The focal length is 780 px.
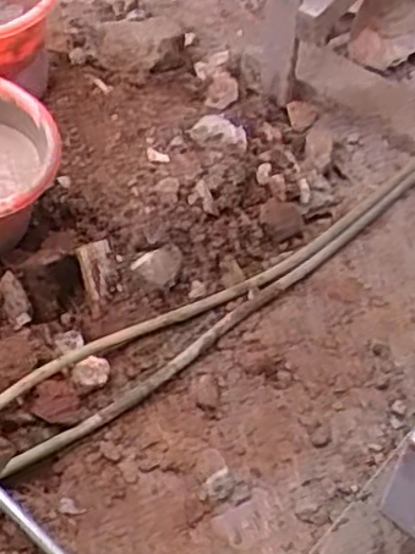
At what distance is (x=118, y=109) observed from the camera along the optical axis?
1.330 metres

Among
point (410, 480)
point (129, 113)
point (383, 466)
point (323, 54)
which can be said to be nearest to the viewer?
point (410, 480)

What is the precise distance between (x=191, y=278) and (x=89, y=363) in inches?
8.27

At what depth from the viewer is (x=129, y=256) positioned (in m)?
1.208

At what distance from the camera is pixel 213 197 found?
4.142 ft

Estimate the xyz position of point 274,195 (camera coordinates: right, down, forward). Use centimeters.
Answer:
(11.2, -13.6, 131.9)

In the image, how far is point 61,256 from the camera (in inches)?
45.28

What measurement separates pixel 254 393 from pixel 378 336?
8.69 inches

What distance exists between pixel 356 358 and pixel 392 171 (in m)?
0.394

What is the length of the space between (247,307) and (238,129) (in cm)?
31.1

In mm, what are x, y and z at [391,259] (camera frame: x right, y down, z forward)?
(298, -27, 1287)

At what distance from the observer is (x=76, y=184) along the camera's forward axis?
4.181 ft

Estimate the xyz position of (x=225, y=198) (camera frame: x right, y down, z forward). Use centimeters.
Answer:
(2.9, -12.6, 127.6)

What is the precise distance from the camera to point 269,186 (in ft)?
4.340

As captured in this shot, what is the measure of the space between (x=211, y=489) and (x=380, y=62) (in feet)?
3.173

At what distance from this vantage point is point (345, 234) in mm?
1335

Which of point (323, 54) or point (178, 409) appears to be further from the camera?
point (323, 54)

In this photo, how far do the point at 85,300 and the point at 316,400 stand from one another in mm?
375

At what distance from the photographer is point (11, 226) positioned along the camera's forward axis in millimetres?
1226

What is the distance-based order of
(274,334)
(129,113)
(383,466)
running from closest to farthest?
(383,466), (274,334), (129,113)

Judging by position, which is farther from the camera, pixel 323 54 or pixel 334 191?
pixel 323 54

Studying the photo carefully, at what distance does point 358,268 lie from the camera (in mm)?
1266

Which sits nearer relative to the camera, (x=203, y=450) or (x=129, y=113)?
(x=203, y=450)
